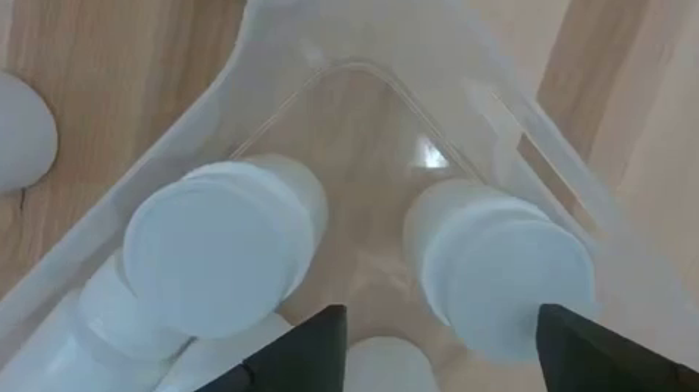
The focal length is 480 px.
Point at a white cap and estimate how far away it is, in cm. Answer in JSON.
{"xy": [118, 320], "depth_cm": 13.7}
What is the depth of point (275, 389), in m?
0.066
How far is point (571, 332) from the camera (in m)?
0.088
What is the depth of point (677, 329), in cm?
20.0
